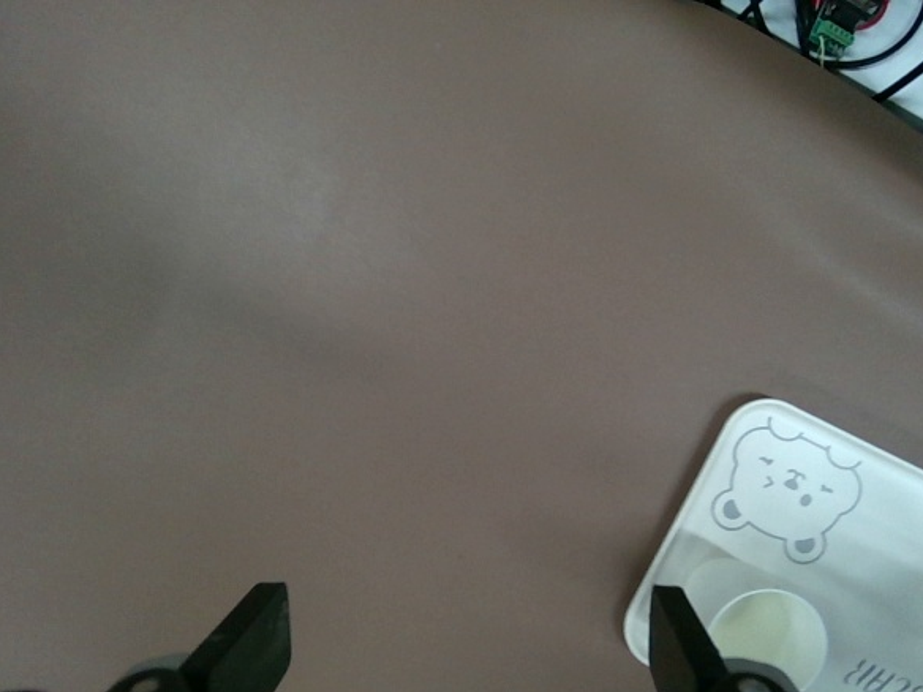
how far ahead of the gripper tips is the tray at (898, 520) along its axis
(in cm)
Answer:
28.5 centimeters
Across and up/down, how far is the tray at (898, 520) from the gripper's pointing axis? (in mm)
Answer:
Right by 301 millimeters and down by 63 millimeters
